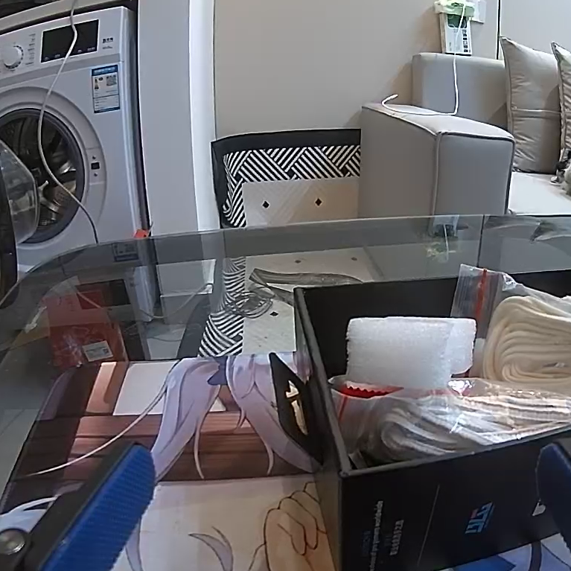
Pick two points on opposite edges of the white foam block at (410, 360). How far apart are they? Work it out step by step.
Physical size ≈ 2.6 cm
Edges: (410, 389), (411, 316)
Apparent size = √((411 - 410)² + (389 - 316)²) = 73 px
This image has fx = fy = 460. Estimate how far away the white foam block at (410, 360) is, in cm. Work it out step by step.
Depth = focal length · physical size / apparent size = 460 · 2.6 / 73 = 16.4 cm
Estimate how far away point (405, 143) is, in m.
1.060
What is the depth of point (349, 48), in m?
1.404
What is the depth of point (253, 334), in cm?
35.1
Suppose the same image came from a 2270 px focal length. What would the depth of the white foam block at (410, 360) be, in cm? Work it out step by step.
Depth = focal length · physical size / apparent size = 2270 · 2.6 / 73 = 80.8 cm
